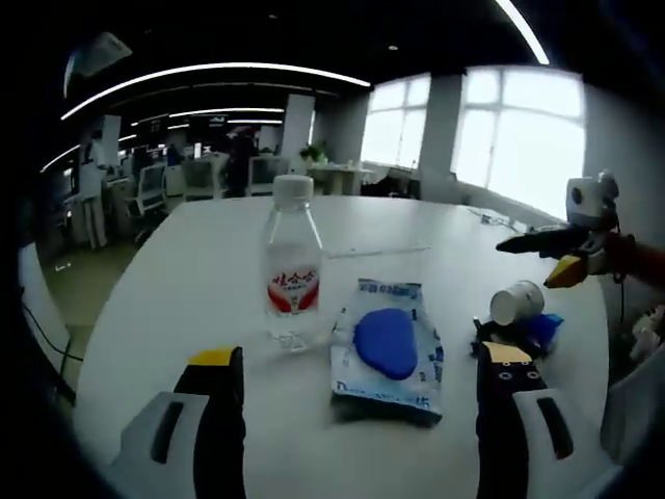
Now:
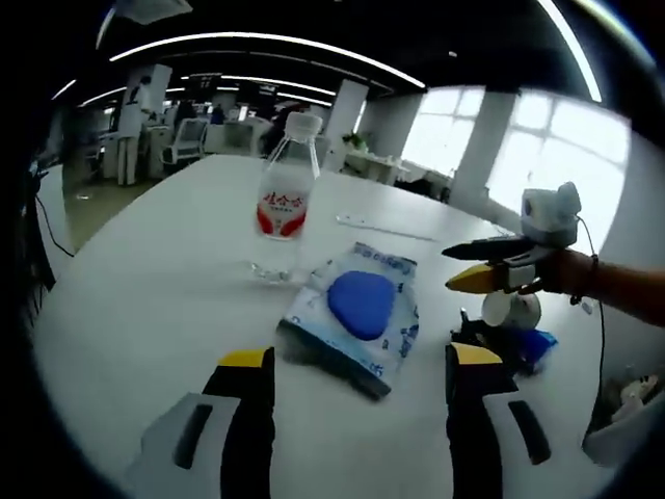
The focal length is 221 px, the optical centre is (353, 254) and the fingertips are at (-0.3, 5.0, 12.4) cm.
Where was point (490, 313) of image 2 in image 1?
[498, 313]
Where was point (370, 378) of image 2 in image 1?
[422, 413]
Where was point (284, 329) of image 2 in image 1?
[337, 401]
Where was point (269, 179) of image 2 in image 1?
[271, 255]
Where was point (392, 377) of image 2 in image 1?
[437, 404]
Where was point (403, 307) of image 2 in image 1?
[423, 333]
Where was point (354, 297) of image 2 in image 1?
[380, 340]
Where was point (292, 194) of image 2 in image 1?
[302, 270]
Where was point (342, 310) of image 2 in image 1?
[374, 357]
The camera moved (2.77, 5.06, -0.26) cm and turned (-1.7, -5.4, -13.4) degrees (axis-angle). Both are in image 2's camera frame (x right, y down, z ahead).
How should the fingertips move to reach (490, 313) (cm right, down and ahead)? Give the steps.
Same point in image 1: (498, 313)
Lens distortion: too large to triangulate
Estimated depth ≈ 25.1 cm
Right of the camera ≈ 18.7 cm
Down from the camera ≈ 8.0 cm
From the fingertips = (right, down, depth) - fingertips = (18.7, 8.0, 25.1) - (-0.3, 5.0, 12.4) = (19.0, 3.0, 12.7) cm
Would the fingertips close on that exact spot? no
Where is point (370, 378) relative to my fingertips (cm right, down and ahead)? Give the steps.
Same point in image 1: (422, 413)
Lens distortion: too large to triangulate
Estimated depth ≈ 15.1 cm
Right of the camera ≈ 1.3 cm
Down from the camera ≈ 9.5 cm
From the fingertips = (right, down, depth) - fingertips = (1.3, 9.5, 15.1) - (-0.3, 5.0, 12.4) = (1.6, 4.5, 2.7) cm
Would the fingertips close on that exact spot? no
